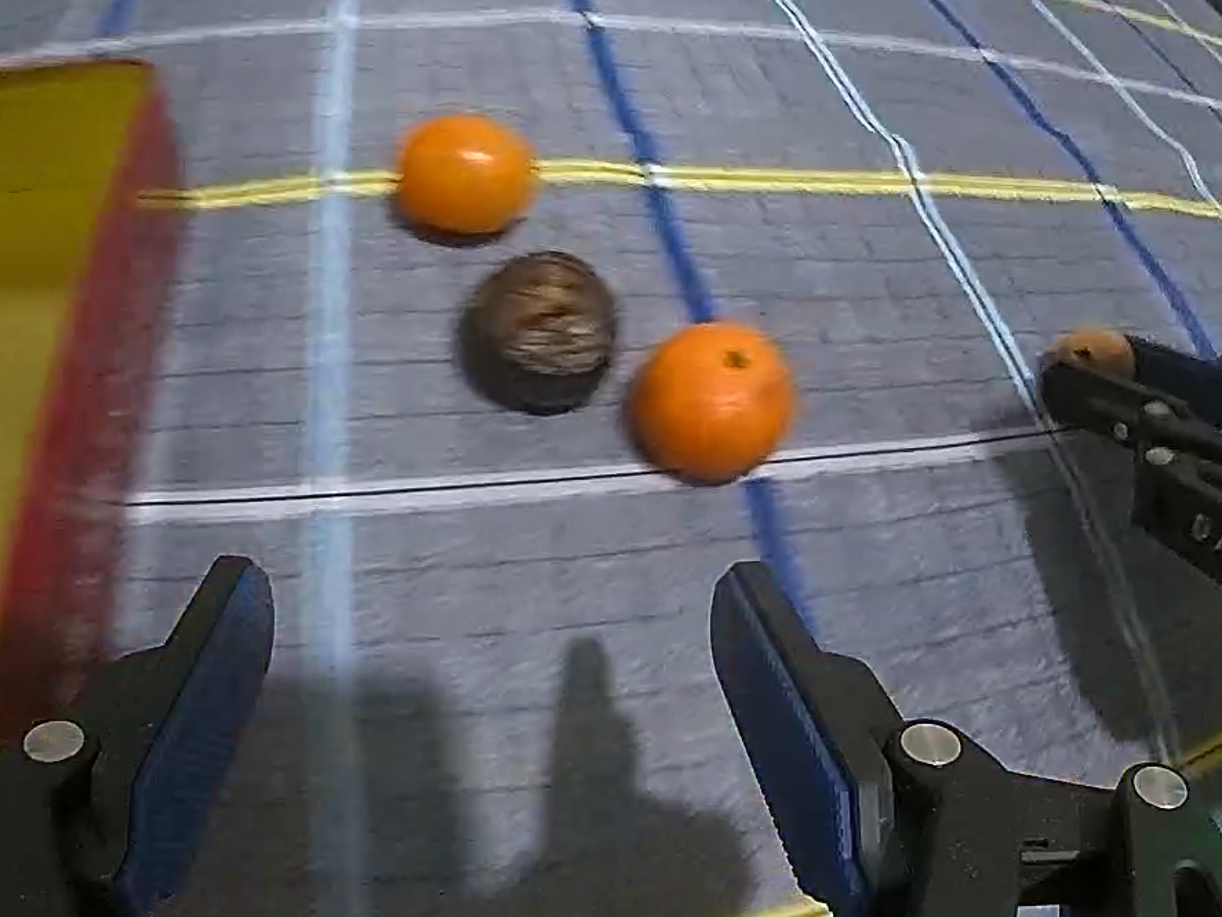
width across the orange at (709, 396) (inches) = 1.6
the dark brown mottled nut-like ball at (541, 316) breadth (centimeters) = 3.8
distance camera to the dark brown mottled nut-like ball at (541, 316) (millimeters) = 199
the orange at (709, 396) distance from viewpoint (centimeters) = 18.4
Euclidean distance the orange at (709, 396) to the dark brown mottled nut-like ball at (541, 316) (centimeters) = 4.4
